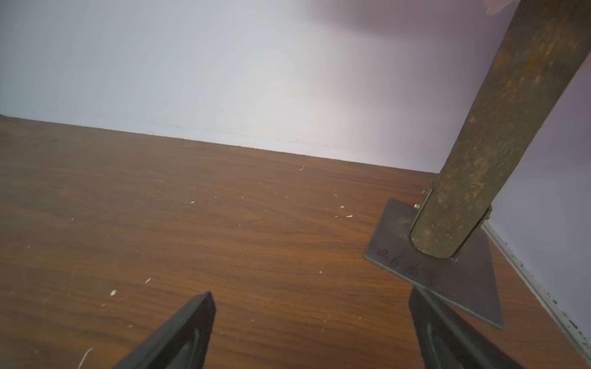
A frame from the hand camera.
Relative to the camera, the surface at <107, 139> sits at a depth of 48.8cm.
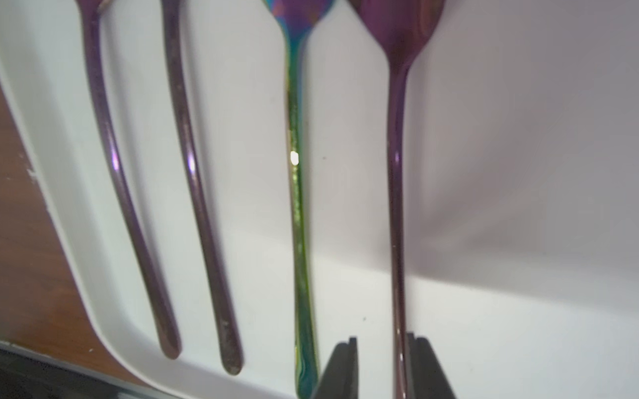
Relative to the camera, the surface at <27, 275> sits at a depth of 22.4cm.
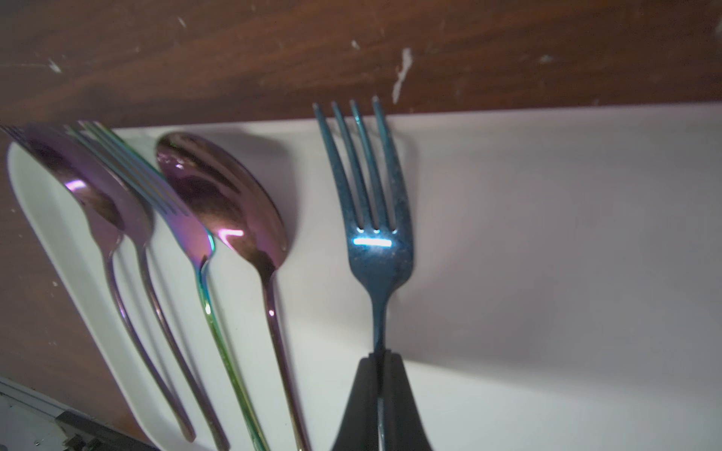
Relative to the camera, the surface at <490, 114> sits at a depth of 6.4cm.
